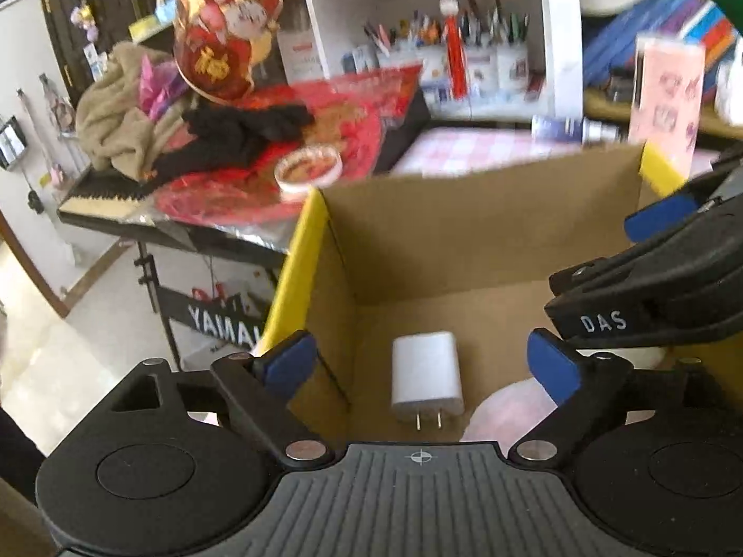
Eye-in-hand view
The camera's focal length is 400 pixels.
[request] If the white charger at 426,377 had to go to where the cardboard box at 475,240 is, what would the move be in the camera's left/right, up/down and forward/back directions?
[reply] right by 3.6 cm, up by 8.4 cm and forward by 5.3 cm
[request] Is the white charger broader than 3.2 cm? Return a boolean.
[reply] true
